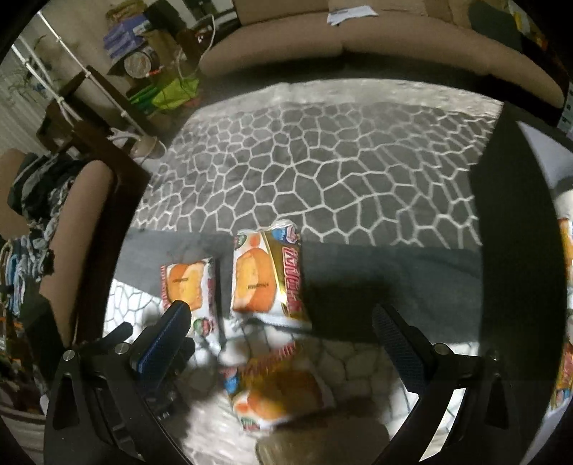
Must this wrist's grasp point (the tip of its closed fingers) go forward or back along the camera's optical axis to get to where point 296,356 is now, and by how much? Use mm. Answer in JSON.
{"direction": "forward", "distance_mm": 27}

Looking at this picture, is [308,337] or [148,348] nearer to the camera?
[148,348]

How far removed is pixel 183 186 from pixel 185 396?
29.5cm

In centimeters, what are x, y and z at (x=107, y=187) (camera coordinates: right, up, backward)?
(-63.3, 18.1, -60.3)

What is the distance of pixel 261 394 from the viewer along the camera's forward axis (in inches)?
5.63

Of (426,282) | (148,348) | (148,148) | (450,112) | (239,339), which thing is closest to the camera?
(148,348)

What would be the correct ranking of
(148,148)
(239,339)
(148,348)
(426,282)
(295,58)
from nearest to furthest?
(148,348)
(426,282)
(239,339)
(295,58)
(148,148)

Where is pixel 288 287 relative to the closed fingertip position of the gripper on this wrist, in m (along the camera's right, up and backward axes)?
(0.005, -0.004, -0.046)

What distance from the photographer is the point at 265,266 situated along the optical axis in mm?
184

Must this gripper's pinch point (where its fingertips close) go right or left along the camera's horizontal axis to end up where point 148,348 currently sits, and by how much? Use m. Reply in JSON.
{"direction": "left", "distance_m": 0.053}

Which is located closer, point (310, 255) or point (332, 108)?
point (310, 255)

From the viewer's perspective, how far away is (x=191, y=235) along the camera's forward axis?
27.0 cm

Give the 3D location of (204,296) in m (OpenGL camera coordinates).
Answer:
(-0.075, -0.057, -0.200)

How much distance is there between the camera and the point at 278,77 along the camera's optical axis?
0.719 metres

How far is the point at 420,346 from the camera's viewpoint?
0.067m

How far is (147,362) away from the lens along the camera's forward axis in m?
0.062

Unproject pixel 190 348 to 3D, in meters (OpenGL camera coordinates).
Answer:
(-0.080, -0.097, -0.163)

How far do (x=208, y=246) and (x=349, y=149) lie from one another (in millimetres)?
210

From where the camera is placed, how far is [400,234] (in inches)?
7.63

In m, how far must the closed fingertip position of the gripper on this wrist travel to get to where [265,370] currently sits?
0.075

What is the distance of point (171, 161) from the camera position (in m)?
0.358

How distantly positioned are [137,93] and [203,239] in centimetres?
151.9

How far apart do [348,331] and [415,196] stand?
15.6 cm

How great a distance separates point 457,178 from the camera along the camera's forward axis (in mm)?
193

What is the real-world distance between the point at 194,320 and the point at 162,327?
117mm

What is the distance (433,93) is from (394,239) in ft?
0.986

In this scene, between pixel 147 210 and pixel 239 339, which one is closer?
pixel 239 339
